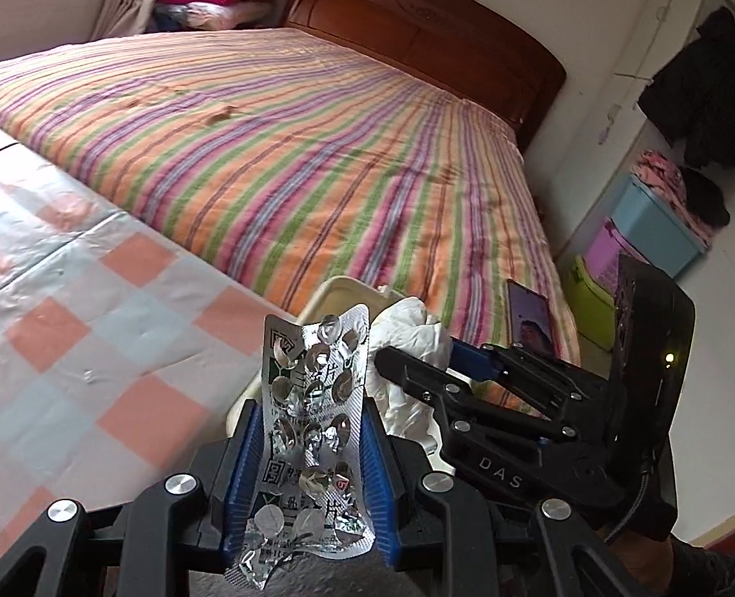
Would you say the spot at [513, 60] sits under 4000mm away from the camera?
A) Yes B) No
A
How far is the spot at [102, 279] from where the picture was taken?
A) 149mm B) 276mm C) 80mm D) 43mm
B
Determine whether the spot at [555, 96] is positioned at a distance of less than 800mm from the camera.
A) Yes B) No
B
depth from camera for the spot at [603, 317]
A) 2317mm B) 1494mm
B
